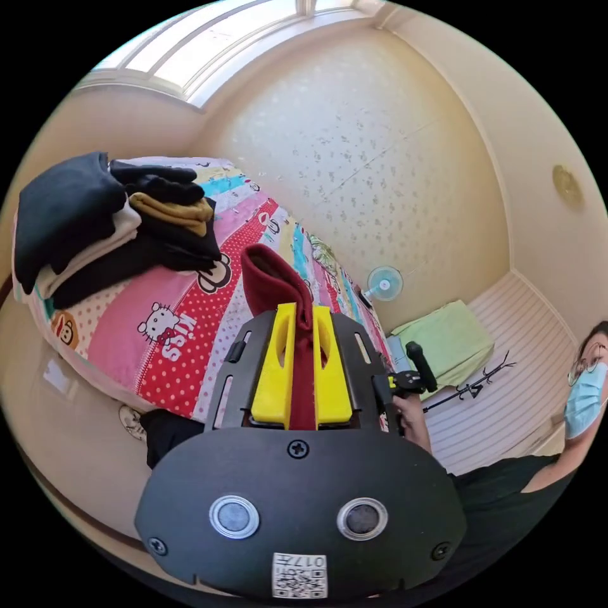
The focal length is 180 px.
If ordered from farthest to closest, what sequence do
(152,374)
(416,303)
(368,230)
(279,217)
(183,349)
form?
(416,303), (368,230), (279,217), (183,349), (152,374)

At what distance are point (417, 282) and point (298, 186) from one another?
184.3 cm

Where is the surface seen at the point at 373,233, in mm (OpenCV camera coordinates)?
(719, -824, 1737)

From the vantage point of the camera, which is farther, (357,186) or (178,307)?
(357,186)

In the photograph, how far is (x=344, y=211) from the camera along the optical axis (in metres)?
1.616

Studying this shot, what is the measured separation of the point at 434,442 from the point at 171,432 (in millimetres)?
3056

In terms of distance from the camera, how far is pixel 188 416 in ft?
0.877

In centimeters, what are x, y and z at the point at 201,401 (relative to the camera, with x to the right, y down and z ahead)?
(-20.9, 17.9, 29.1)

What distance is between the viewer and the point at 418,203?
4.842ft

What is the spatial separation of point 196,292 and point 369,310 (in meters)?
1.740

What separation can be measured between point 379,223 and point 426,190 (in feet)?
2.210

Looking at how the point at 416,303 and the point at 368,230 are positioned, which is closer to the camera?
the point at 368,230

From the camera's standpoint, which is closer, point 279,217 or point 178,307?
point 178,307

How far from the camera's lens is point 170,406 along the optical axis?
25.0cm

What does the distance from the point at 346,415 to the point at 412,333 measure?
278.9cm

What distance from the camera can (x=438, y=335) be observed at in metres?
2.077

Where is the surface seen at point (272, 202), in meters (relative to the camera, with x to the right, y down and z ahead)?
(-0.319, -1.004, 1.473)

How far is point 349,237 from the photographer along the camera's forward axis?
1786mm

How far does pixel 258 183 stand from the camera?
144.6cm

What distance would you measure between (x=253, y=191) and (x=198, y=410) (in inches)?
61.83

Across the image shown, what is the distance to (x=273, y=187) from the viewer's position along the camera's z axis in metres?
1.477

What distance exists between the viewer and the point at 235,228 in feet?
2.461

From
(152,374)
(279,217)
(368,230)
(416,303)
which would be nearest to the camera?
(152,374)
